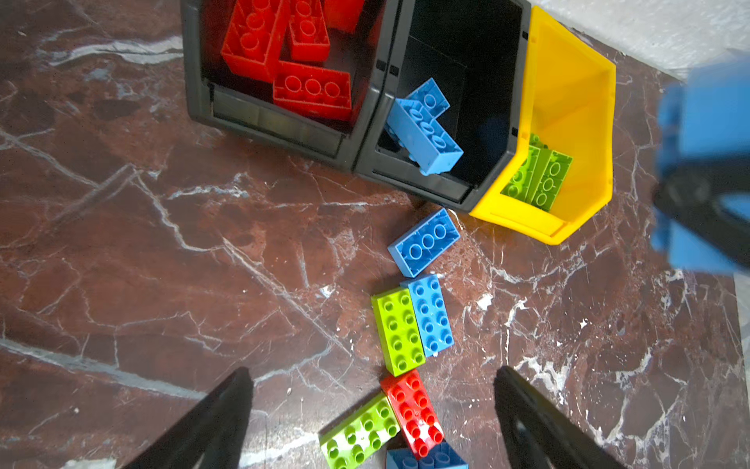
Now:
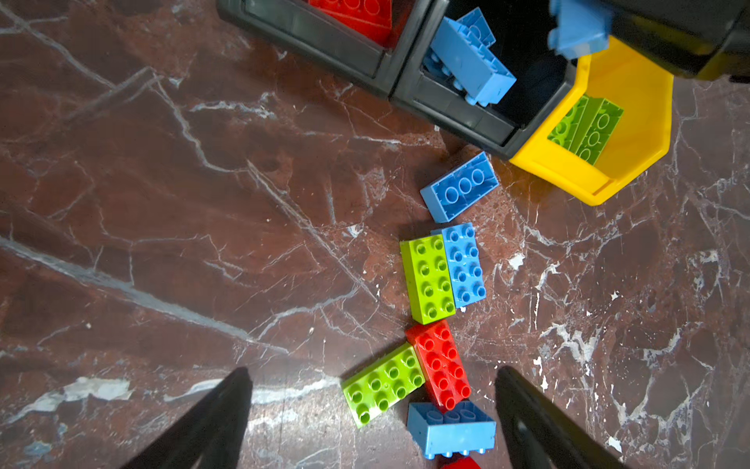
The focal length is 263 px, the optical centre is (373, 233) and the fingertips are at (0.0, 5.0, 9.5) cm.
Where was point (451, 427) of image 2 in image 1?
out of view
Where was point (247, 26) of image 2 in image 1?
[215, 125]
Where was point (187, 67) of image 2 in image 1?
[165, 159]
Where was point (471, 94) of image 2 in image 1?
[423, 168]
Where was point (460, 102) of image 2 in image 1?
[416, 171]
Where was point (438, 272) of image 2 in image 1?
[406, 325]
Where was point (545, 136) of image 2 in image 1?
[498, 192]
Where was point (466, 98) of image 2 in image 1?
[420, 170]
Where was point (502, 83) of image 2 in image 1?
[449, 158]
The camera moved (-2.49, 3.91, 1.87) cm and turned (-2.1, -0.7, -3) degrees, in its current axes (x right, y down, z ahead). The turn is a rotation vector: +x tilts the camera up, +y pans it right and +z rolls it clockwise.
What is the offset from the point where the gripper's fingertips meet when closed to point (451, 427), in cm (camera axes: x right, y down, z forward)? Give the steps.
Same point in image 1: out of view, so can't triangulate
Depth by eye ≈ 20.0 cm
Right of the camera ≈ 5.9 cm
Down from the camera ≈ 13.9 cm
Offset = (right, down, depth) - fingertips = (5.9, 13.9, 20.0) - (0.0, 5.0, 9.5) = (5.9, 8.9, 10.5) cm
Between the fingers? no
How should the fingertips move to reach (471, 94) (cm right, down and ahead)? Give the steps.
Same point in image 1: (423, 168)
Lens distortion: small
Without the rotation = (423, 168) rotated by (2.1, 0.7, 3) degrees = (430, 160)
Disparity in y = 160 - 94 = 66 px
Pixels from centre = 160 - 233 = -73 px
Depth = (focal length × move down - pixels from centre × move ahead) / disparity = (263 × 3.91 - (-73) × 1.87) / 66 = (1028.33 - (-136.51)) / 66 = 1164.84 / 66 = 17.6 cm
Right of the camera ≈ 6.6 cm
Down from the camera ≈ -8.8 cm
Offset = (right, down, depth) - fingertips = (6.6, -8.8, 17.6) - (0.0, 5.0, 9.5) = (6.6, -13.8, 8.1) cm
Between the fingers? no
